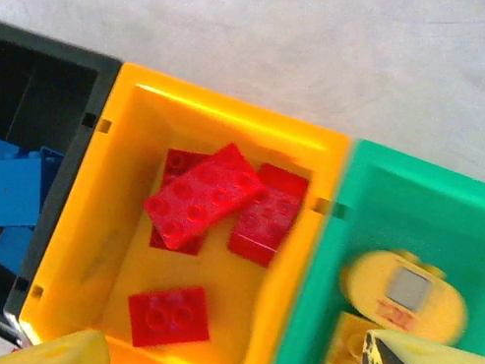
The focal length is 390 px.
Question: Moving sideways at a steady speed, the containers near x=454, y=209 would exit the picture quickest by heading which way, left or right?
1: right
2: left
Answer: 1: right

Question: With sorted(objs, key=lambda o: o.x), would the containers near x=454, y=209 appear before or after a detection at the image's centre column?
1: before
2: after
Answer: 2: after

